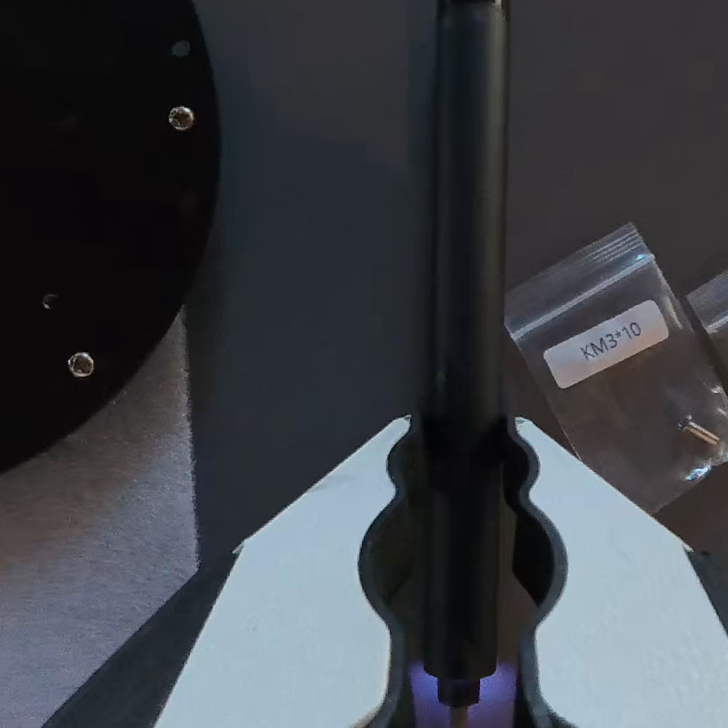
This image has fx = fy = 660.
### Measured from the camera, is the point at column 155, row 715 farther than the point at column 126, row 169?
No.

### What is the depth value of the point at column 139, row 168? Answer in cm.
15.9 centimeters.

### Find the distance between the point at column 383, row 2 and the camera. Answer in cm.
17.3 centimeters.

### How far apart, point to point, are the point at column 139, row 168 and the point at column 126, row 169? Answer in cm.
0.3 centimeters.

